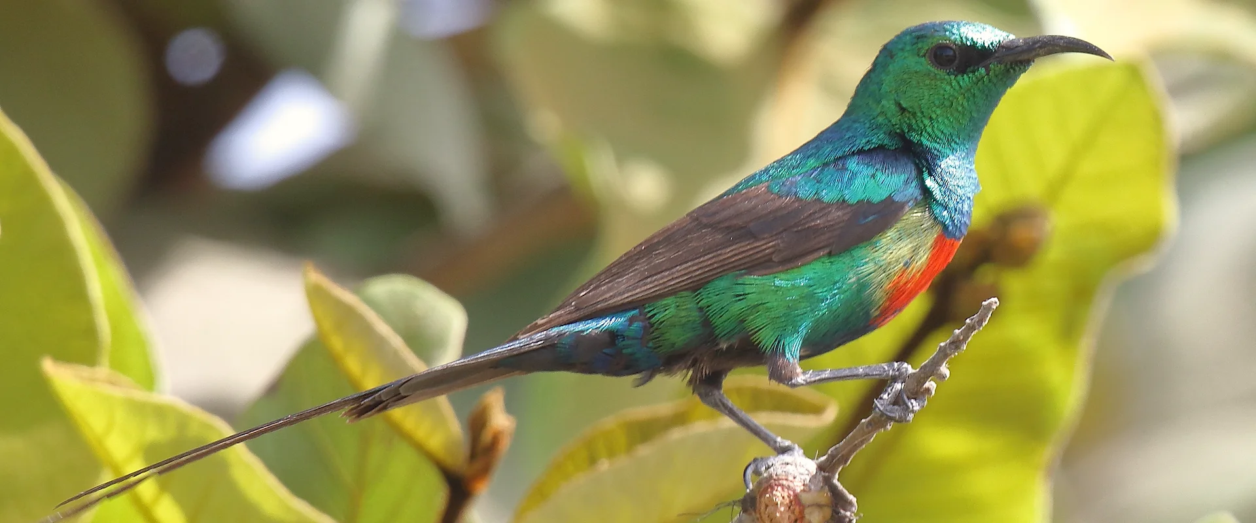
Q1. 7 cm of clearance, enough for the bird? Format: JSON
A1. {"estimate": true}

Q2. How wide does the hand have to open to take the twig located at (907, 388) (cm)? Format: JSON
A2. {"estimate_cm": 0.4}

Q3. How long do you think the bird is (cm)? Format: JSON
A3. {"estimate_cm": 15.0}

Q4. Compute the depth of the twig located at (907, 388) in camera coordinates. (in cm) Format: JSON
A4. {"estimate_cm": 23.4}

